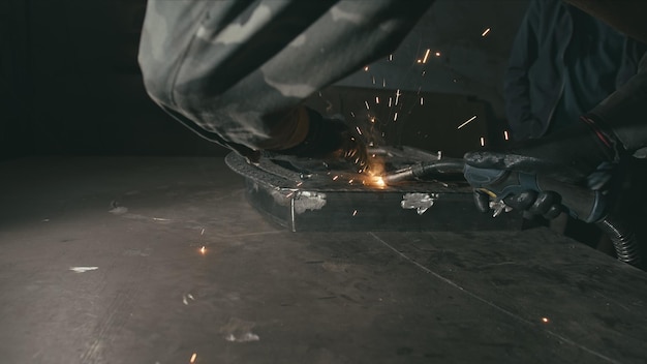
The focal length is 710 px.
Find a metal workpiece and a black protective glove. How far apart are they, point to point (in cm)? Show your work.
Metal workpiece: pixel (364, 194), depth ≈ 98.0 cm
Black protective glove: pixel (553, 163), depth ≈ 87.0 cm
Gap across the image ≈ 23.0 cm
Depth gap = 98.0 - 87.0 = 11.0 cm
Total distance = √(gap across the image² + depth gap²) = √(23.0² + 11.0²) = 25.5 cm
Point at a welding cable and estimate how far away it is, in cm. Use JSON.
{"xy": [621, 240], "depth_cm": 94.9}
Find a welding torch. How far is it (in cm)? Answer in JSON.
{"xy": [527, 182], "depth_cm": 90.4}
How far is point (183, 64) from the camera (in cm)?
58.0
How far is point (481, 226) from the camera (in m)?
1.003
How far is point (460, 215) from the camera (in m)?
1.000
